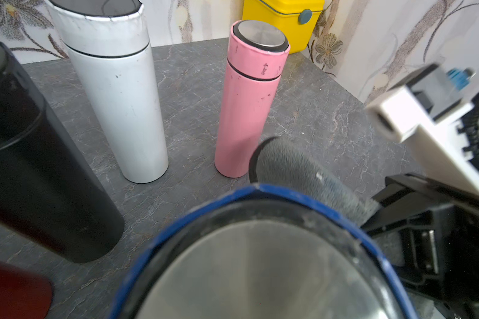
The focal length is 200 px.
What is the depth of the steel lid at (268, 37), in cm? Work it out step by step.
True size: about 5.7 cm
Edges: (234, 25), (288, 45)
Apparent size = sqrt((288 - 234)^2 + (45 - 25)^2) = 58 px
Depth = focal length * true size / apparent size = 200 * 5.7 / 58 = 19.7 cm
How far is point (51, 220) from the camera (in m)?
0.16
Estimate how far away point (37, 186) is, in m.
0.13
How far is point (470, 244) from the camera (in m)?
0.12
